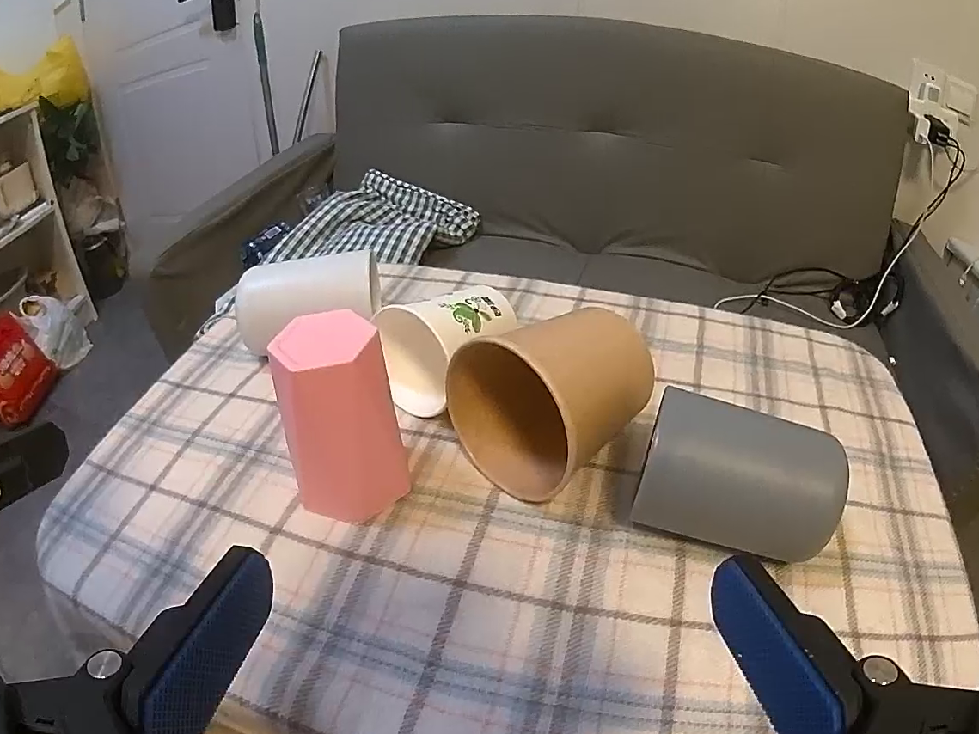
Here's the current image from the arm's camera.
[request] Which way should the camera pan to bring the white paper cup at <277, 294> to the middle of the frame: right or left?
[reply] left
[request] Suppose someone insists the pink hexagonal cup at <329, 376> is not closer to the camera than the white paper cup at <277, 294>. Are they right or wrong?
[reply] wrong
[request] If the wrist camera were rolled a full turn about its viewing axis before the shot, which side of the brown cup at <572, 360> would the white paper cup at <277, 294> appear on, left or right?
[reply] left
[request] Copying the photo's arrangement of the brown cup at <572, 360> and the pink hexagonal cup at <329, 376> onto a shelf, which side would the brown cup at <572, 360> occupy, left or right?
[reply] right
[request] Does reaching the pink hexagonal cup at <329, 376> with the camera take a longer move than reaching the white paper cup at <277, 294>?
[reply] no
